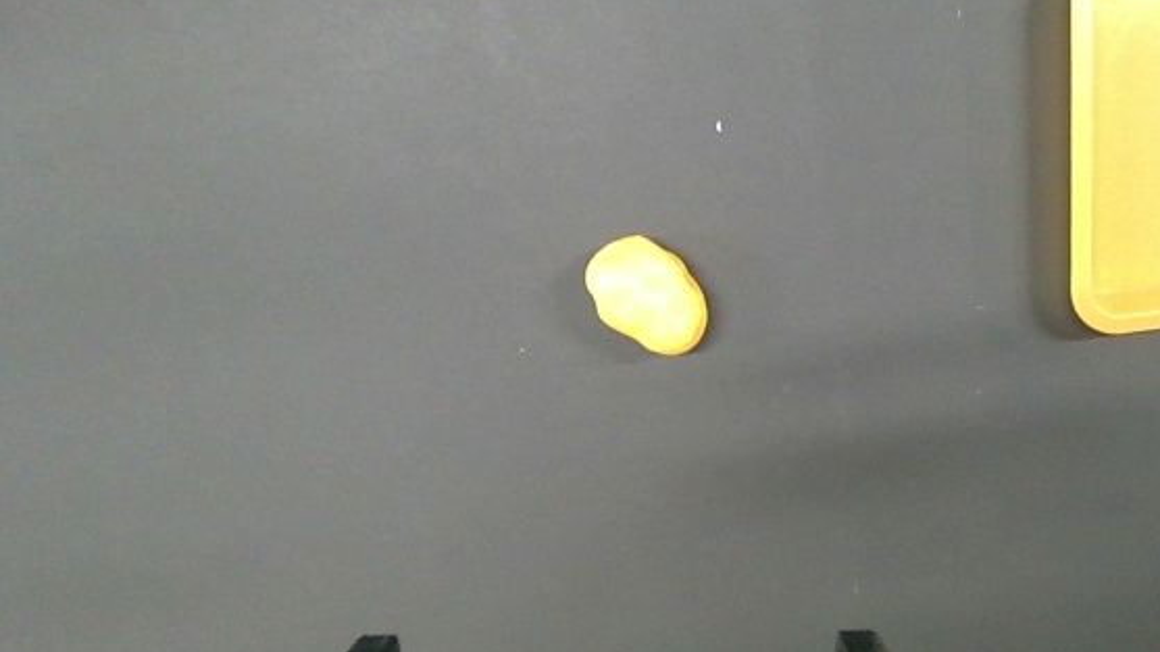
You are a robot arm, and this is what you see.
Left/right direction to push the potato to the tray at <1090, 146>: right.
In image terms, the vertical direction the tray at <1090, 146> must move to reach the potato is down.
